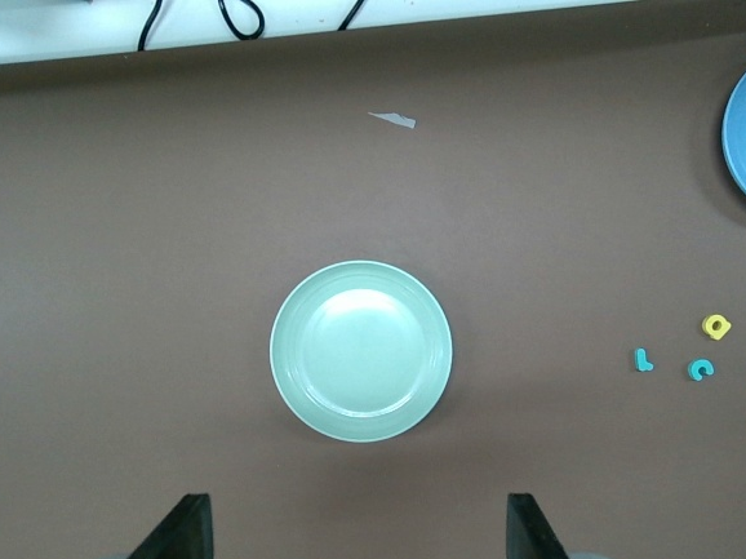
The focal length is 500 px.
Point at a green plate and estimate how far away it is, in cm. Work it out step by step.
Location: (360, 336)
Opposite edges: (270, 351), (451, 351)
Size in the image = 451 − 270 = 181 px
Physical size ≈ 19.7 cm
Depth = focal length × physical size ÷ size in the image = 500 × 19.7 ÷ 181 = 54.4 cm
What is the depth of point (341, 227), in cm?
56.8
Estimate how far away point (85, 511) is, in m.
0.577
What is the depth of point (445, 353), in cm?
54.6
